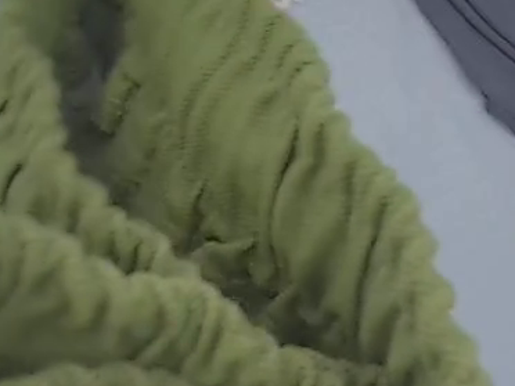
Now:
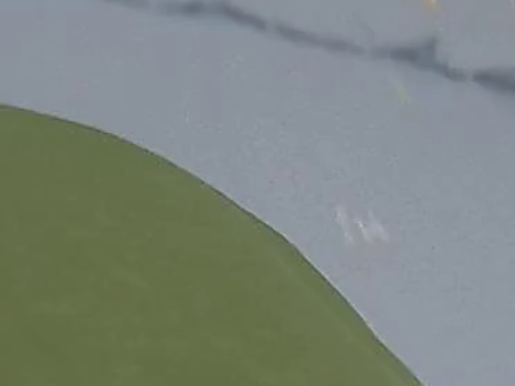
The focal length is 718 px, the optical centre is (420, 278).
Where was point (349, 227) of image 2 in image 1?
out of view
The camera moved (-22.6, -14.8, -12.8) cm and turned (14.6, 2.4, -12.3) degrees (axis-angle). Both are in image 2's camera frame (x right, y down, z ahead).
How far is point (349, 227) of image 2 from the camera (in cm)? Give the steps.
Match in image 1: out of view, so can't triangulate
Depth ~ 53.9 cm
